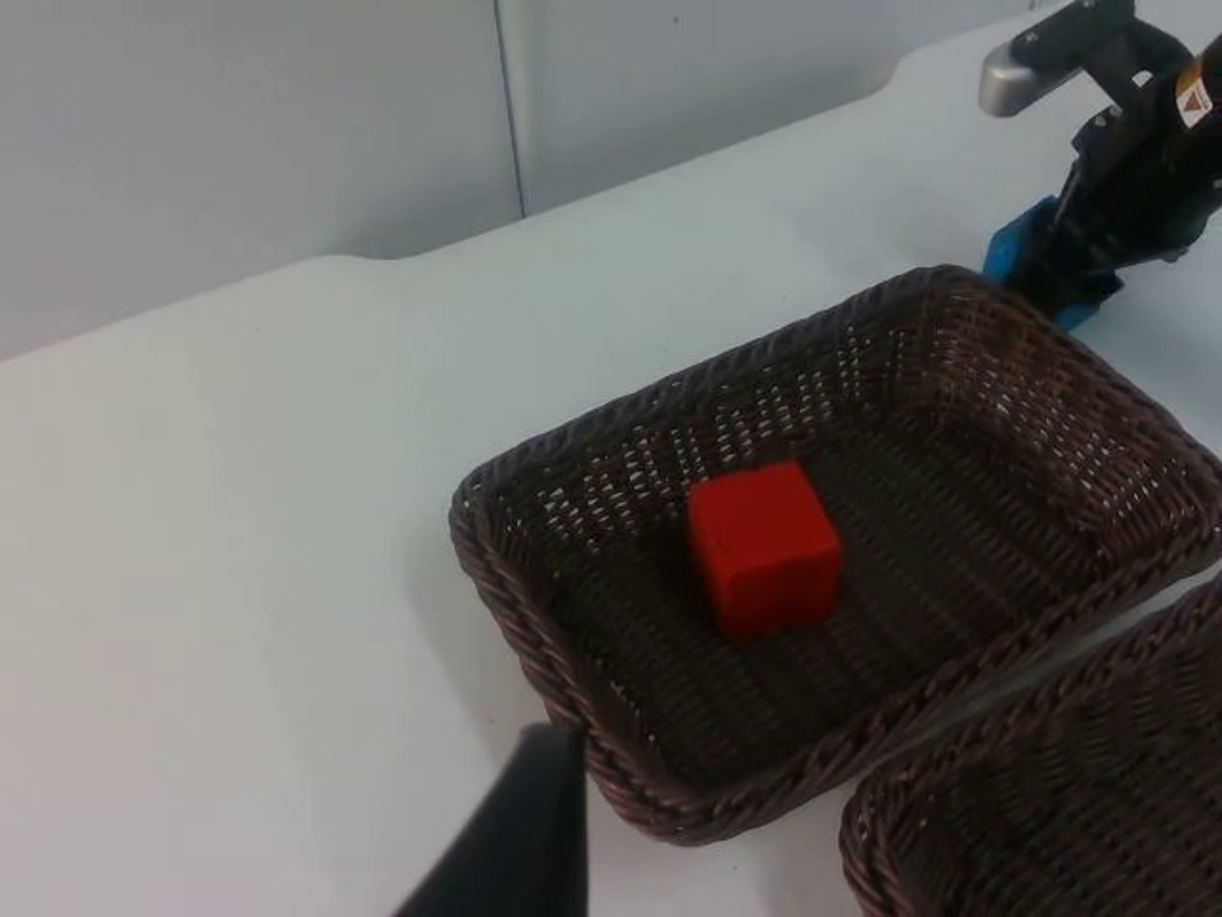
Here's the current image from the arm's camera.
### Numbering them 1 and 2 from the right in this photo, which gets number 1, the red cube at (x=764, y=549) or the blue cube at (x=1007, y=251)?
the blue cube

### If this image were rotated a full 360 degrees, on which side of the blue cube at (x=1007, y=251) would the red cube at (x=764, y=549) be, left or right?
left

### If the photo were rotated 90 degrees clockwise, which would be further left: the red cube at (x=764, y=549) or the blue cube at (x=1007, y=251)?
the red cube

